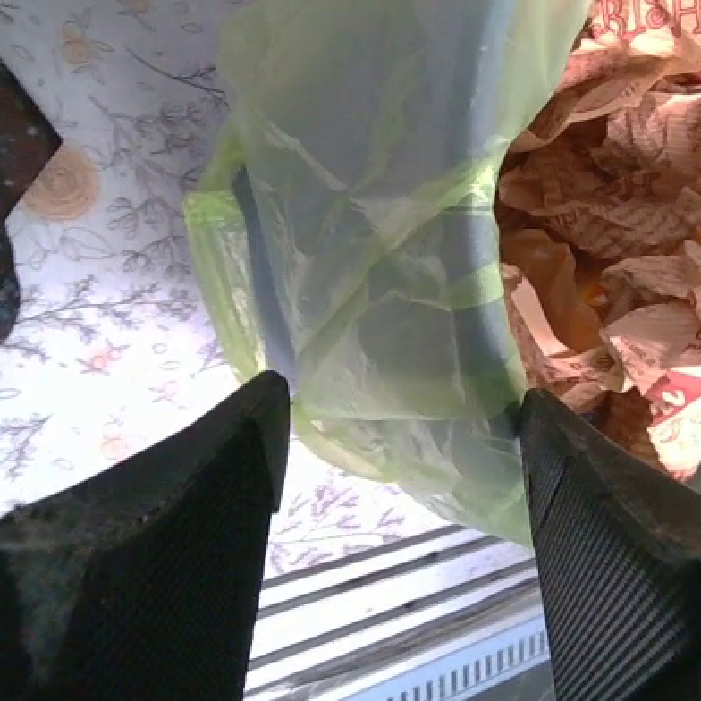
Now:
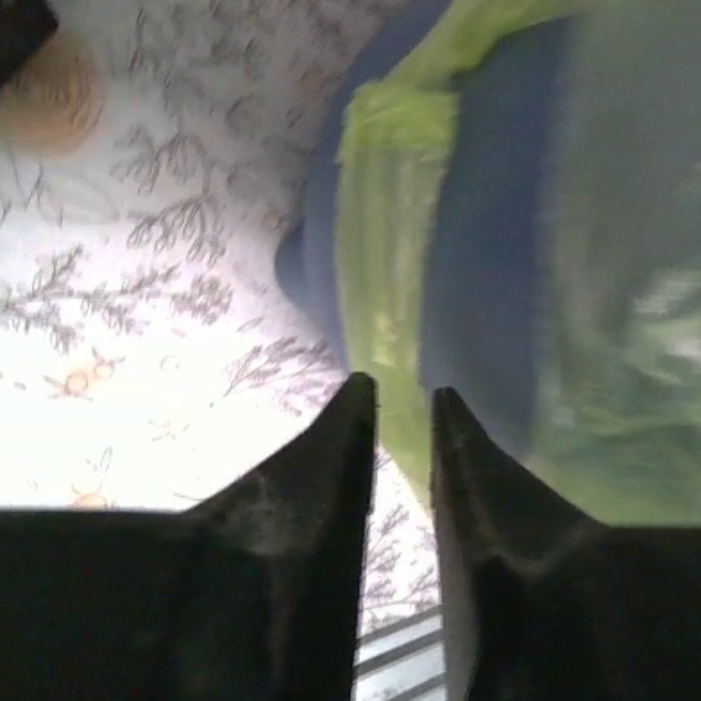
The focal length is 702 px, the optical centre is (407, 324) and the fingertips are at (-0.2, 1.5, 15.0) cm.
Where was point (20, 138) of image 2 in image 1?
[50, 211]
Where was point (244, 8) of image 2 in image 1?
[183, 114]
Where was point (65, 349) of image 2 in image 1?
[88, 340]
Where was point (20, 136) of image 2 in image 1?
[50, 210]
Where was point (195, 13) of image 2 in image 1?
[151, 122]
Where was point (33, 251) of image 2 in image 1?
[63, 280]
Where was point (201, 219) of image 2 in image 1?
[170, 251]
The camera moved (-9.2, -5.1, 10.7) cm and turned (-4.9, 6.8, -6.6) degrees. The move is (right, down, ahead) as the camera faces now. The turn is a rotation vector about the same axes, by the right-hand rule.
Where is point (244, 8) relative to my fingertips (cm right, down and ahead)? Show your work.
Same point in image 1: (183, 114)
Lens distortion: small
With the camera's turn undone = (183, 114) rotated by (4.9, -6.8, 6.6) degrees = (110, 4)
Shift in x = 110 − 244 = -134 px
Pixels from centre = 110 − 407 = -297 px
Depth = (focal length × move right − pixels from centre × move ahead) ÷ shift = (702 × (-9.2) − (-297) × 10.7) ÷ (-134) = (-6458.4 − (-3177.9)) ÷ (-134) = -3280.5 ÷ (-134) = 24.5 cm
Right of the camera ≈ -5.8 cm
Down from the camera ≈ -11.2 cm
Offset = (right, down, depth) − fingertips = (-5.8, -11.2, 24.5) − (-0.2, 1.5, 15.0) = (-5.6, -12.7, 9.5) cm
Between the fingers? no
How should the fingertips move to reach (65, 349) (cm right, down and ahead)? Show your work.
Same point in image 1: (88, 340)
Lens distortion: small
With the camera's turn undone = (88, 340) rotated by (4.9, -6.8, 6.6) degrees = (-16, 235)
Shift in y = 235 − 349 = -114 px
Pixels from centre = 235 − 324 = -89 px
Depth = (focal length × move down − pixels from centre × move ahead) ÷ shift = (702 × (-5.1) − (-89) × 10.7) ÷ (-114) = (-3580.2 − (-952.3)) ÷ (-114) = -2627.9 ÷ (-114) = 23.1 cm
Right of the camera = (x − centre x) × depth ÷ focal length = (65 − 407) × 23.1 ÷ 702 = -11.3 cm
Down from the camera = (y − centre y) × depth ÷ focal length = (349 − 324) × 23.1 ÷ 702 = 0.8 cm
Offset = (right, down, depth) − fingertips = (-11.3, 0.8, 23.1) − (-0.2, 1.5, 15.0) = (-11.1, -0.7, 8.1) cm
Between the fingers? no
